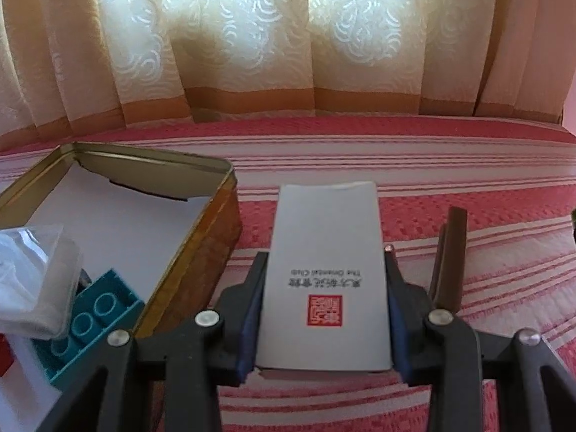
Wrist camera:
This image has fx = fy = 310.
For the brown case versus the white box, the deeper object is the brown case.
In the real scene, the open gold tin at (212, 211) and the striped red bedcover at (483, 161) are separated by 12 inches, point to point.
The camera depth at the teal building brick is 4 inches.
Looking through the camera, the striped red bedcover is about 13 inches away.
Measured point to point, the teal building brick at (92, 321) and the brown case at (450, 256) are 8 inches apart.
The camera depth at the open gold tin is 6 inches.
